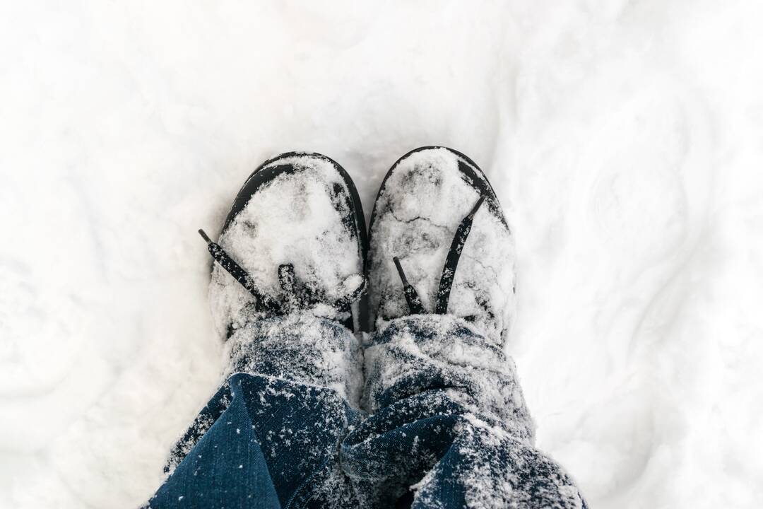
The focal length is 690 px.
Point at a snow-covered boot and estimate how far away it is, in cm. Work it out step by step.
Pixel: (293, 274)
Endpoints: (291, 153), (295, 382)
Size in the image = √((295 - 291)² + (382 - 153)²) = 229 px
Actual size ≈ 17.0 cm
Distance = focal length × actual size / size in the image = 690 × 17.0 / 229 = 51.2 cm
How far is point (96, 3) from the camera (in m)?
0.498
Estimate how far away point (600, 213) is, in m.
0.556
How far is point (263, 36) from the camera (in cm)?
52.2
